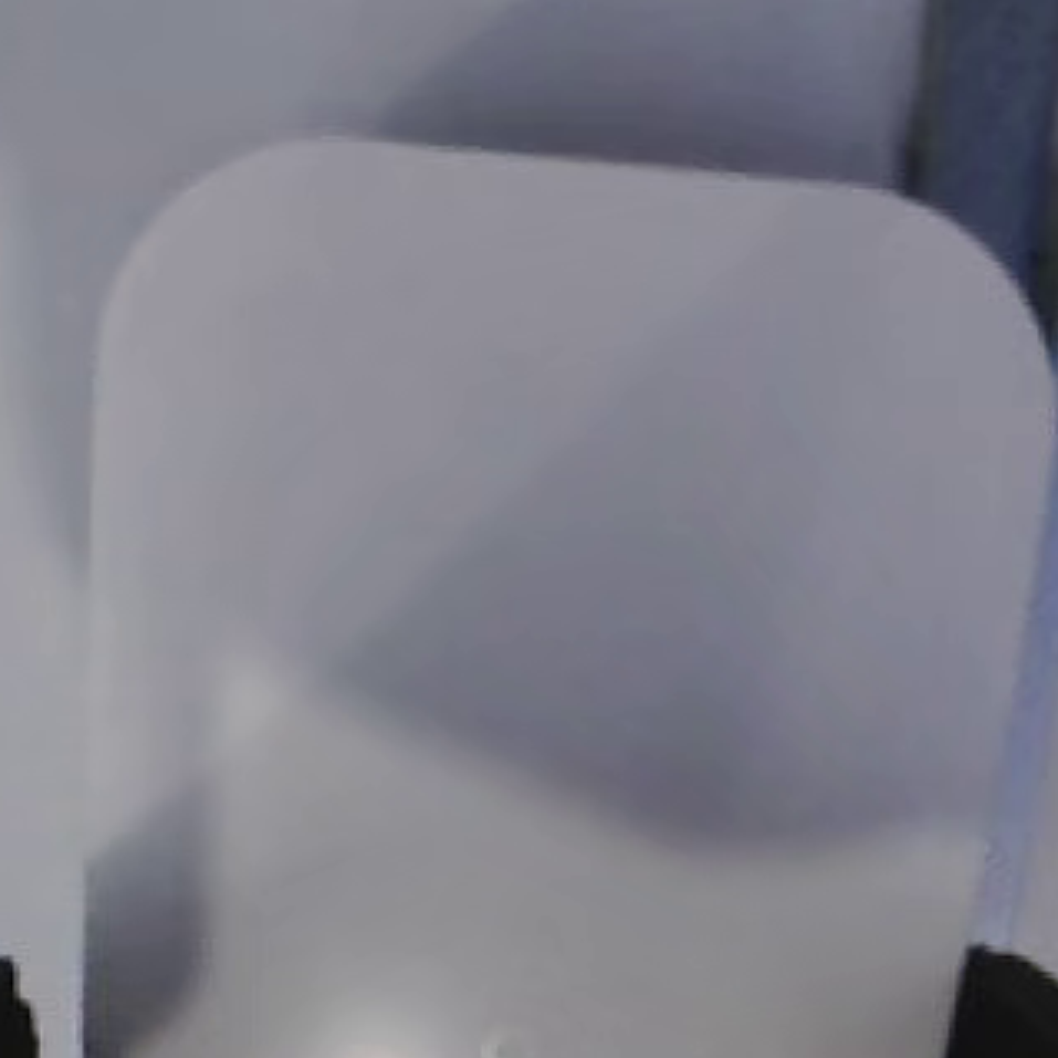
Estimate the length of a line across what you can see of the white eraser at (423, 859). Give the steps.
Physical size ≈ 6.1 cm
Edges: (101, 856), (980, 865)
Size in pixels = √((980 − 101)² + (865 − 856)²) = 879 px
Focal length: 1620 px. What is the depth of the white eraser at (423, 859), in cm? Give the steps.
Depth = focal length × physical size / size in pixels = 1620 × 6.1 / 879 = 11.2 cm
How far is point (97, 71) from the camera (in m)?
0.128
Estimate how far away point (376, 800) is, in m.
0.112
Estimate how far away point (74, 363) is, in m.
0.135
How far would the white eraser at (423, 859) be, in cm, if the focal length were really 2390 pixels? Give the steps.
Depth = focal length × physical size / size in pixels = 2390 × 6.1 / 879 = 16.6 cm
